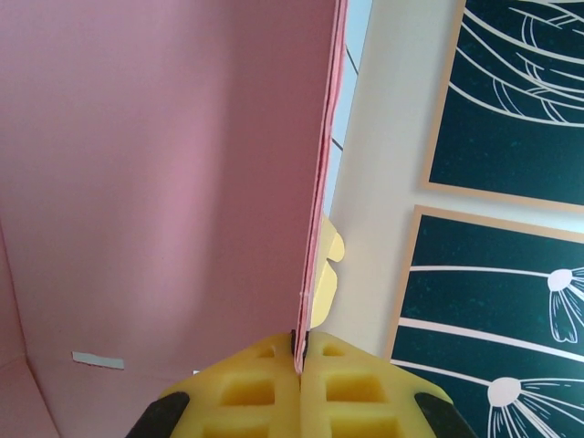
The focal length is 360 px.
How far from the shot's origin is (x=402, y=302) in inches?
18.71

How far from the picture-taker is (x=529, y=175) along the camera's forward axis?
431 mm

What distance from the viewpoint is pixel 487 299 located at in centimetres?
44.1

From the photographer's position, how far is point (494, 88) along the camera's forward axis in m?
0.448

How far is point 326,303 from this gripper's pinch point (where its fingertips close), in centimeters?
40.0

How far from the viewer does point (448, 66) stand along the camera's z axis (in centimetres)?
46.6

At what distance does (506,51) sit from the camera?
445 mm

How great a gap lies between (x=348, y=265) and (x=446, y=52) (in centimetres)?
31.0

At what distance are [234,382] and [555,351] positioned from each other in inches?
19.04

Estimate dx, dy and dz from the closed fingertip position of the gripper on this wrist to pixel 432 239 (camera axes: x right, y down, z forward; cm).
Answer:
(18.1, -1.3, 37.2)

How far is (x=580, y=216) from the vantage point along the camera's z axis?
0.412 m

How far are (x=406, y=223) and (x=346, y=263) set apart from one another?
0.098m

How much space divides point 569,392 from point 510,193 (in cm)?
23.7

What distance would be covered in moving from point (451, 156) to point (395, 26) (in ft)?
0.641

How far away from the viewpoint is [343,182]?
505 millimetres

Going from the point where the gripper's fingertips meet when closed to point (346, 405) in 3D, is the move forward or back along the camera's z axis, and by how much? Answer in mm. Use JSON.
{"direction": "back", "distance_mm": 32}

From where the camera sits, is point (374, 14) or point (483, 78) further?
point (374, 14)

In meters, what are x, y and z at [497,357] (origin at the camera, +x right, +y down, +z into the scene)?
(0.251, 0.164, 0.435)

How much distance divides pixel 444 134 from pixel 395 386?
0.462 m

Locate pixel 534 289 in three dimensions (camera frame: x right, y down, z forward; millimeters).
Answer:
(288, 79, 424)

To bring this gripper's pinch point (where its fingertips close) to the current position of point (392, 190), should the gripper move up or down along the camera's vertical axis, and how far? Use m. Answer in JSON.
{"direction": "up", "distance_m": 0.078}

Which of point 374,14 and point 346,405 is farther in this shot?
point 374,14

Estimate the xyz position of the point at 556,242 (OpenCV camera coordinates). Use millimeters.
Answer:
(310, 23, 419)

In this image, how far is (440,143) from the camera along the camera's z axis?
46.7cm
